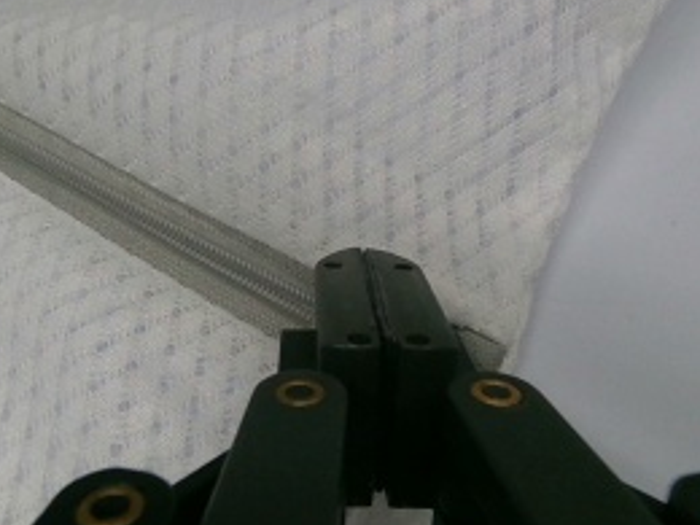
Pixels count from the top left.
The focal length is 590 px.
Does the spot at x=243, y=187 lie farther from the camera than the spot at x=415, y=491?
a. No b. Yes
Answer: b
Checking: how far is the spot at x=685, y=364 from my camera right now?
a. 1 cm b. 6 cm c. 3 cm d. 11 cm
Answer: d
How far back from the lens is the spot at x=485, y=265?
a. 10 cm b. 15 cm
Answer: a
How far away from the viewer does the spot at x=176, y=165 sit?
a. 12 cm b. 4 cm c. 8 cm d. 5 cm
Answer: a
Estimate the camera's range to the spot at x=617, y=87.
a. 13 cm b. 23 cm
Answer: a
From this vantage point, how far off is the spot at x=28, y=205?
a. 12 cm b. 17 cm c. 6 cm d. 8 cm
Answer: a
